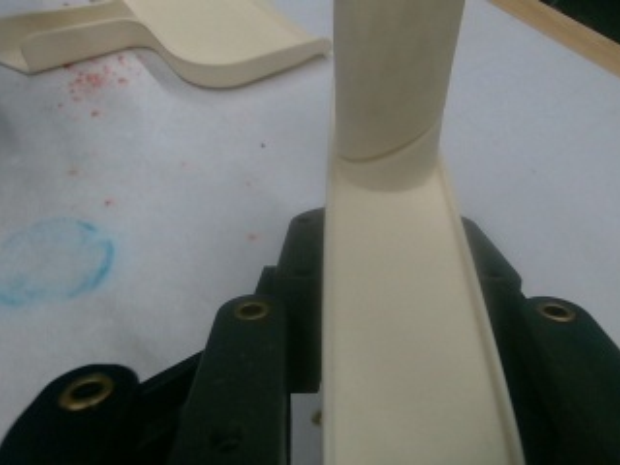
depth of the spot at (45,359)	17 cm
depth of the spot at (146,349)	17 cm
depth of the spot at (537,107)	28 cm
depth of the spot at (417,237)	9 cm
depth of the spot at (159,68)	28 cm
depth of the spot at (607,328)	18 cm
